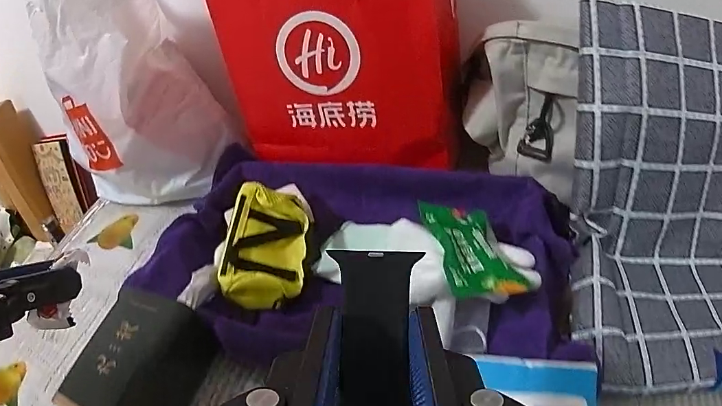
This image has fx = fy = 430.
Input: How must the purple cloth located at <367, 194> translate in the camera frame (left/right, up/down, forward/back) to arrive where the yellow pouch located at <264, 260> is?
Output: 85 millimeters to the left, 57 millimeters down, 85 millimeters back
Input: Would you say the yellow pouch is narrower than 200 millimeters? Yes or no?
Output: yes
